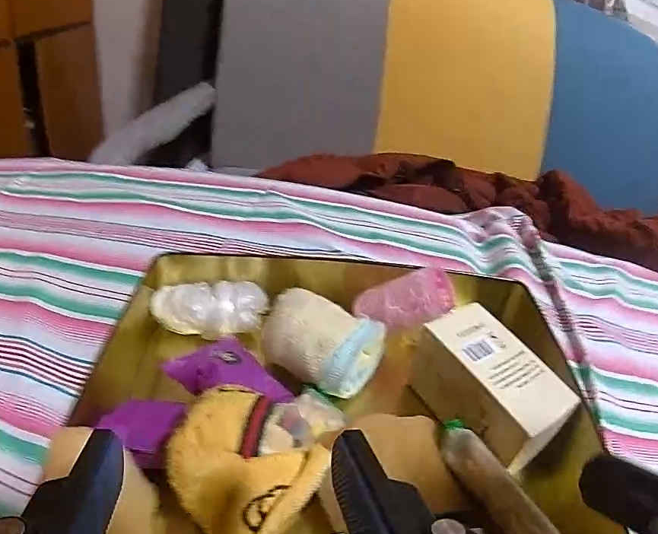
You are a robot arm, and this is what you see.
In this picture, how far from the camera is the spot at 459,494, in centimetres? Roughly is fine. 22 centimetres.
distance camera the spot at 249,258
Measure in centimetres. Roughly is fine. 34 centimetres.
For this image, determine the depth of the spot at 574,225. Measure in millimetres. 739 millimetres.
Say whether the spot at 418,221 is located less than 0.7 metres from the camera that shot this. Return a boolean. True
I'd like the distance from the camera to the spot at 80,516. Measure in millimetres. 71 millimetres.
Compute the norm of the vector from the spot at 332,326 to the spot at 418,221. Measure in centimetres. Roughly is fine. 28 centimetres.
